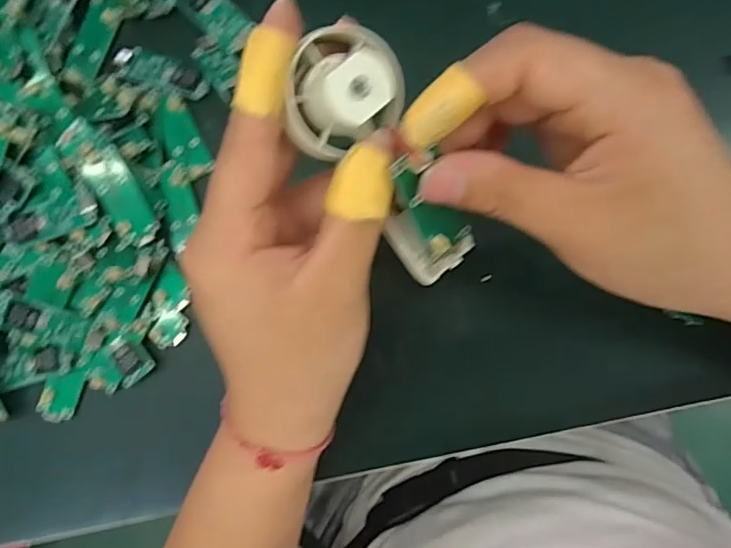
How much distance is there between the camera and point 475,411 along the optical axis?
0.317 metres

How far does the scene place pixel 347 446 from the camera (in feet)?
1.000

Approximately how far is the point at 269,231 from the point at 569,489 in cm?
23.1

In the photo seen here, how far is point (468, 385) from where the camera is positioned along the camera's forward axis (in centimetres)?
32.0

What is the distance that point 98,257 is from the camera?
0.870 feet

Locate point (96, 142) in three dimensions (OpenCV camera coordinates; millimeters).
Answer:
(-136, -67, 264)

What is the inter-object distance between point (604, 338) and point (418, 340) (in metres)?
0.105

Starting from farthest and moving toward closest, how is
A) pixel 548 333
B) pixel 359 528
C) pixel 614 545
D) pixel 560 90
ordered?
pixel 359 528 → pixel 548 333 → pixel 614 545 → pixel 560 90

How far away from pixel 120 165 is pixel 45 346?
0.103m

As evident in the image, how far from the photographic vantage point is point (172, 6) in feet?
0.922

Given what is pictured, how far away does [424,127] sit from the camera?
0.154 meters

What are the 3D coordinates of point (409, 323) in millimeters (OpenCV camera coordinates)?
(27, 30, 326)

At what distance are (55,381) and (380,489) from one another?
21.5 centimetres

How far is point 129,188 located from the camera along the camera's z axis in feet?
0.874

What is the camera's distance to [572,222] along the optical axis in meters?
0.161

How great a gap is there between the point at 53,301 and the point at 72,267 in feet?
0.073

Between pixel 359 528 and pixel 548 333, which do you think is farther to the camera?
pixel 359 528

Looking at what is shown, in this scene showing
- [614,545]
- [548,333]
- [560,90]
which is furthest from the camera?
[548,333]

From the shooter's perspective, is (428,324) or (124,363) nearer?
(124,363)

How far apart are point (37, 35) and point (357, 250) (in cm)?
23.1

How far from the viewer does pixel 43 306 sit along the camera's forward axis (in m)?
0.263

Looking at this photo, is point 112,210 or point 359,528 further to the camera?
point 359,528

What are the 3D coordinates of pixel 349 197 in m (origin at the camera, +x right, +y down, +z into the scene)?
(-0.005, -0.023, 0.162)
